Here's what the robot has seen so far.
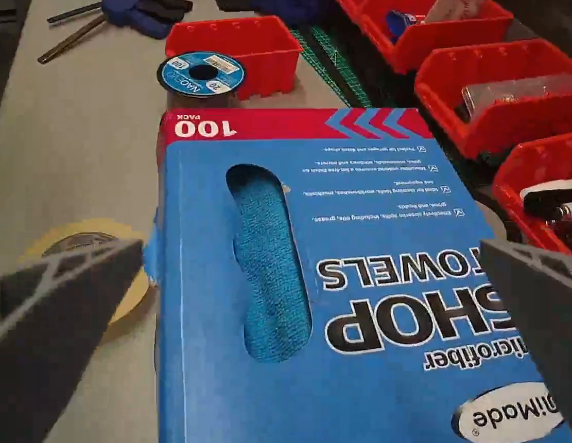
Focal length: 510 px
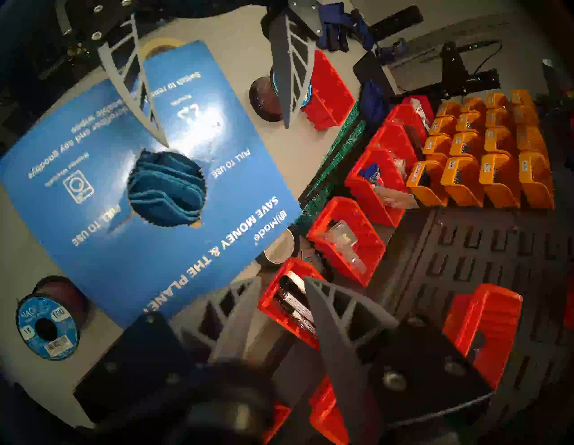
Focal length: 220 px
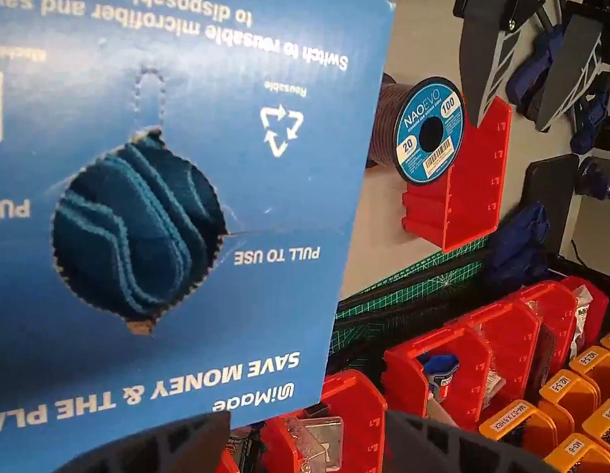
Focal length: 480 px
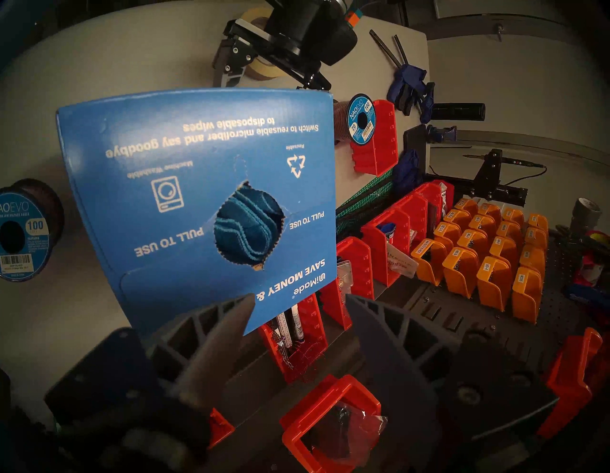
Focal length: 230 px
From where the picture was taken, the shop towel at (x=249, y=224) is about 15.9 centimeters away.
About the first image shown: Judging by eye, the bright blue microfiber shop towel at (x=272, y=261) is 26.6 centimeters from the camera.
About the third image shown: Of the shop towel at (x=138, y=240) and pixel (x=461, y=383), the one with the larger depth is pixel (x=461, y=383).
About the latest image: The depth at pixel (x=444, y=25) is 155.8 centimeters.
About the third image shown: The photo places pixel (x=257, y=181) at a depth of 16.9 centimeters.
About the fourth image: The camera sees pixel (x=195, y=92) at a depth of 11.7 centimeters.
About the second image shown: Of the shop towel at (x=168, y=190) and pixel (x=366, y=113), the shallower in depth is the shop towel at (x=168, y=190).
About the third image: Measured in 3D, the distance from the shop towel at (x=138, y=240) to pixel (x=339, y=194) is 7.9 centimeters.
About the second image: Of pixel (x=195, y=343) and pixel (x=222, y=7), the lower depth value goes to pixel (x=195, y=343).
